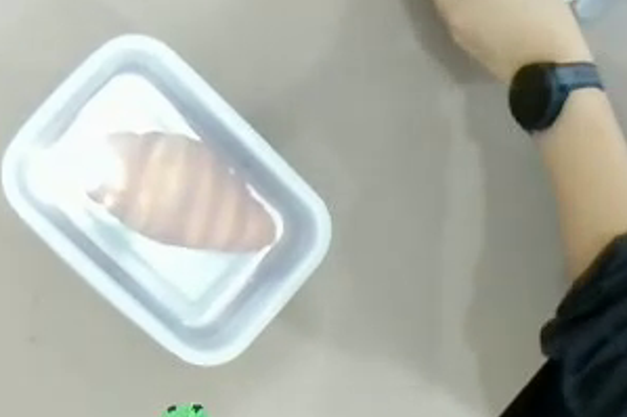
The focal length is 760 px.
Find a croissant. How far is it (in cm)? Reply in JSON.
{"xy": [173, 191], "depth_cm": 45.1}
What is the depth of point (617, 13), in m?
0.641
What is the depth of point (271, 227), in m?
0.503
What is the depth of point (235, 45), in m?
0.508
